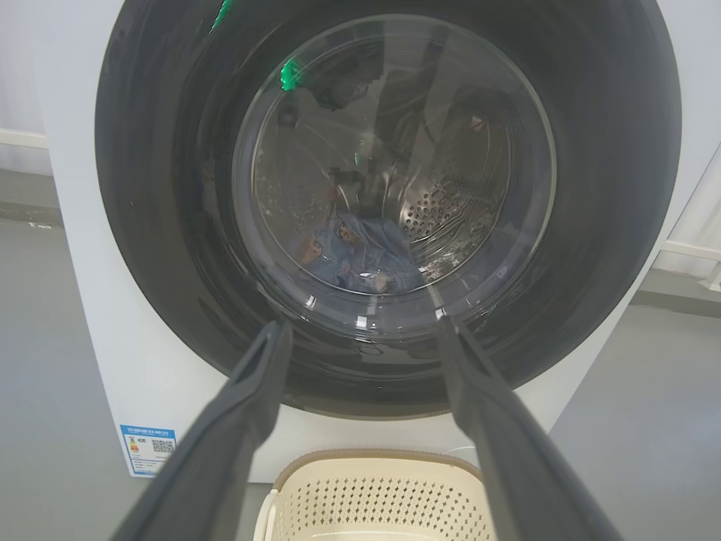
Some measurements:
Checking pixel (308, 37) against pixel (242, 255), the one with less depth is pixel (308, 37).
Comparing pixel (243, 254) with pixel (19, 203), the nearer to the camera is pixel (243, 254).
Looking at pixel (293, 403) and pixel (16, 460), what sits nearer the lens is pixel (293, 403).
The camera sees pixel (558, 349) at a depth of 37 centimeters.
